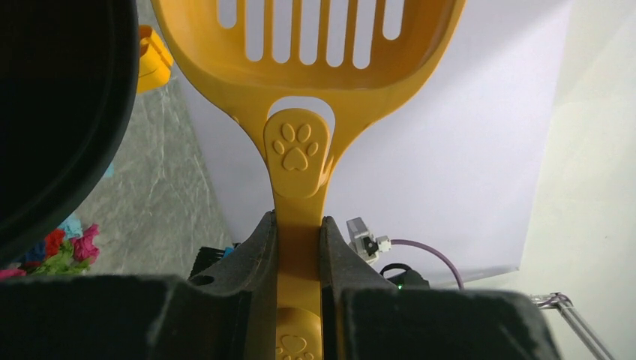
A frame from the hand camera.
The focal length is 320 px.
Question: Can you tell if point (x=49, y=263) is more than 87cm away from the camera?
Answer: no

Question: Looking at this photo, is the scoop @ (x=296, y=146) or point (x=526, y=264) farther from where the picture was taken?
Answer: point (x=526, y=264)

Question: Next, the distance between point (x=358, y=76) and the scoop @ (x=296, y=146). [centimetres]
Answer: 3.6

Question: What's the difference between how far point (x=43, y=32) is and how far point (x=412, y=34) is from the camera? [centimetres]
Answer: 3.5

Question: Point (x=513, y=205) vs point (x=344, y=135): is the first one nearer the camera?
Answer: no

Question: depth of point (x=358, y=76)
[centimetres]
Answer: 11.8

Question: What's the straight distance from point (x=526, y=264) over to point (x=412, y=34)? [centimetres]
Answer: 115.6

